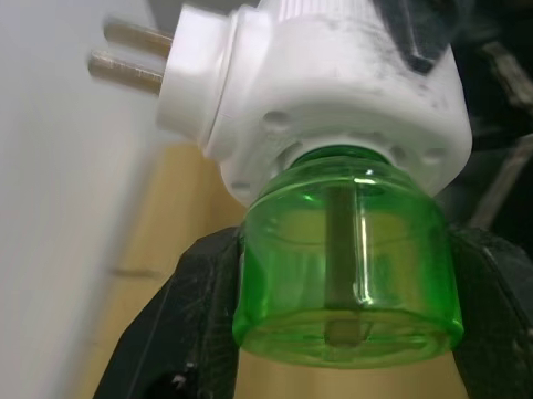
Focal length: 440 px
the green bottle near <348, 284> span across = 0.037 meters.
